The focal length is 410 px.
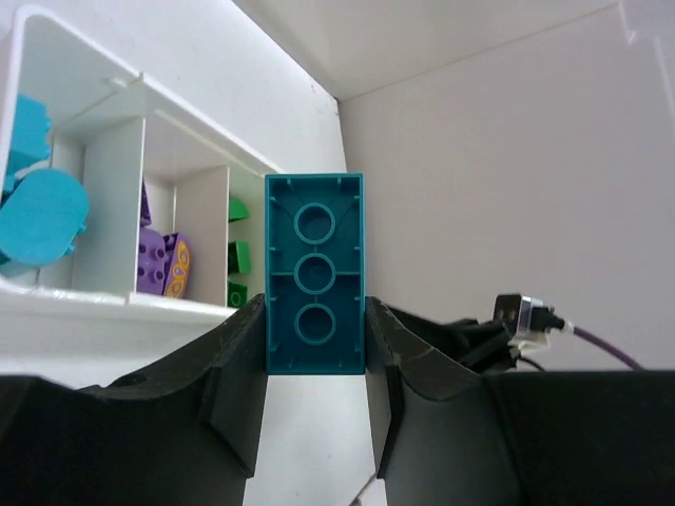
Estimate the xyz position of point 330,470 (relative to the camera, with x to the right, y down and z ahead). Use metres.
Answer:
(-0.012, 0.287, 0.556)

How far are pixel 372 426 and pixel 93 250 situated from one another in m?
0.238

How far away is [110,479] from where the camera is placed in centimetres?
4.8

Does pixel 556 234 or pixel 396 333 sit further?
pixel 556 234

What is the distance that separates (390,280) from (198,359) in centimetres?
73.8

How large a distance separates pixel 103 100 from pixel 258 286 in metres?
0.211

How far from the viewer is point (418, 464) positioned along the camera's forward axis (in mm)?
64

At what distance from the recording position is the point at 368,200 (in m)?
0.843

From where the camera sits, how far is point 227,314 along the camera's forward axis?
0.924 ft

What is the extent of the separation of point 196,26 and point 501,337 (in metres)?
0.452

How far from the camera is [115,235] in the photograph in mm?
262

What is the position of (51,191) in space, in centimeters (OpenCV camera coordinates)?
(-17.1, -4.0, 24.2)

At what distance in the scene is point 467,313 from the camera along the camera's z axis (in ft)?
2.457

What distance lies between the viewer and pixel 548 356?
68.3 cm

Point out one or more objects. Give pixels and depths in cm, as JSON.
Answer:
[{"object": "tray", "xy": [63, 300], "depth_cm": 19.0}]

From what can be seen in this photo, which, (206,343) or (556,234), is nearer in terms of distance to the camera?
(206,343)

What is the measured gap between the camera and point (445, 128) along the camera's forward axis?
2.577 ft

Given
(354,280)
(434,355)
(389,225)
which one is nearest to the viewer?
(434,355)
